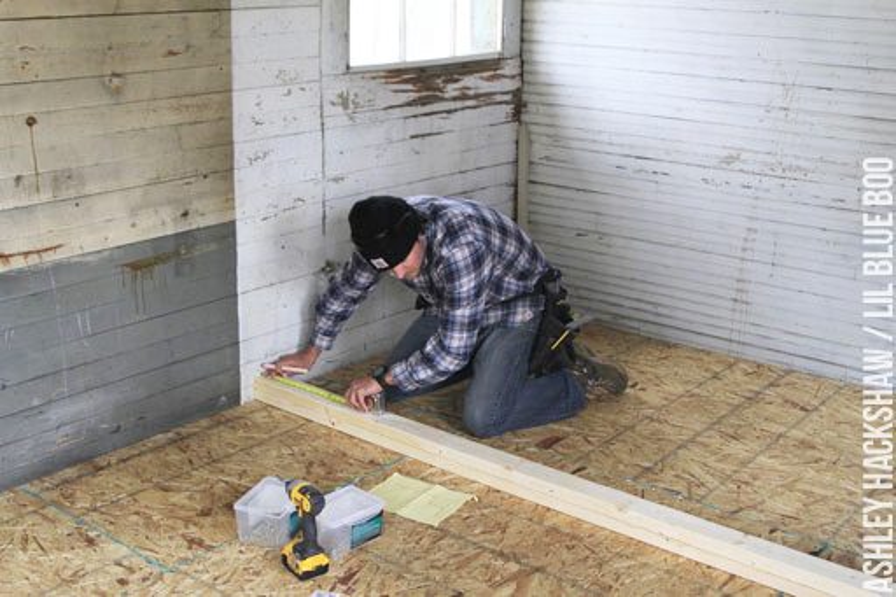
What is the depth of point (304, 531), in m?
3.027
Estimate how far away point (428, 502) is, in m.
3.482
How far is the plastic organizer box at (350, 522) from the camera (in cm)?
317.0
